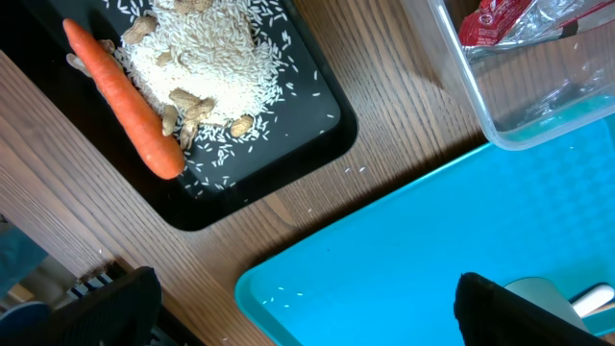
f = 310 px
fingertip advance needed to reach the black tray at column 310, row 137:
7.6 in.
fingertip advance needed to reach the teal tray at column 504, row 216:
7.5 in.
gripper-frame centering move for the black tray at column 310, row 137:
Right: 0.1 in; down: 0.9 in.
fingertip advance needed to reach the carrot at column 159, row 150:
6.6 in.
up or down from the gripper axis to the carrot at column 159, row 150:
Down.
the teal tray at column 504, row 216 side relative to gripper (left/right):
Right.
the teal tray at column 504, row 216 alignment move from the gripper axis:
Right: 7.8 in; down: 4.1 in.
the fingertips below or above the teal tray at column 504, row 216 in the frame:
Below.
